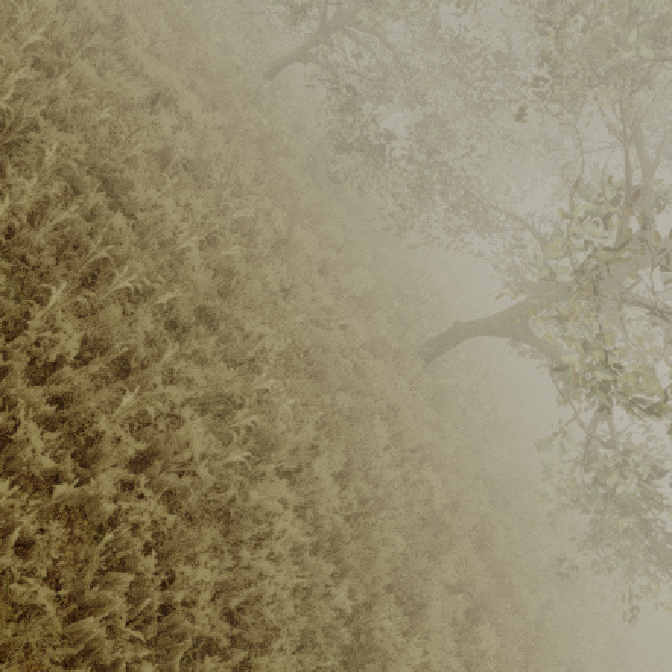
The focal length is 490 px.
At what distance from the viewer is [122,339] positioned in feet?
15.0

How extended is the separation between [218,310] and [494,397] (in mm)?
11073

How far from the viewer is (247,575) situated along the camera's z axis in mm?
4462

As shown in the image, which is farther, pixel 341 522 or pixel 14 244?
pixel 341 522

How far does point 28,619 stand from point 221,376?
2.46m

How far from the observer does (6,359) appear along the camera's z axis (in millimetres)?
3863

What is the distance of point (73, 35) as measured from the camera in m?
6.33

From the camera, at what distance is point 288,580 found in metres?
4.46

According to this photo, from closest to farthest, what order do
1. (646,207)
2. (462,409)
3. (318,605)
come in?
(318,605) → (646,207) → (462,409)

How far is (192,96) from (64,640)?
8050 mm

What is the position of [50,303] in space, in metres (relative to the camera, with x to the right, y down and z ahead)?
(-2.48, -0.29, 4.13)

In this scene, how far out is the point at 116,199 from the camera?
6074 mm

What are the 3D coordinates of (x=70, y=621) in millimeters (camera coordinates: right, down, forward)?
(-1898, 2026, 3515)

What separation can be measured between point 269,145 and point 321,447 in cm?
650

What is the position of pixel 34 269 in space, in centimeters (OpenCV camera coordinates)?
(-294, -65, 461)

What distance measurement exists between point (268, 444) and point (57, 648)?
2.98m

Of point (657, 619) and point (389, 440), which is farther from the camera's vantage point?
point (657, 619)

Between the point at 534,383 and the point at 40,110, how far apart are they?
22088mm

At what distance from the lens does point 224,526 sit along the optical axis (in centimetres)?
502

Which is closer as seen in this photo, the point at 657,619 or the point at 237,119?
the point at 237,119

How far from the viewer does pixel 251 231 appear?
8.24 metres

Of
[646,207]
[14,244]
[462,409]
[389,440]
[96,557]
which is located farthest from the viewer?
[462,409]

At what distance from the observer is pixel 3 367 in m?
3.83
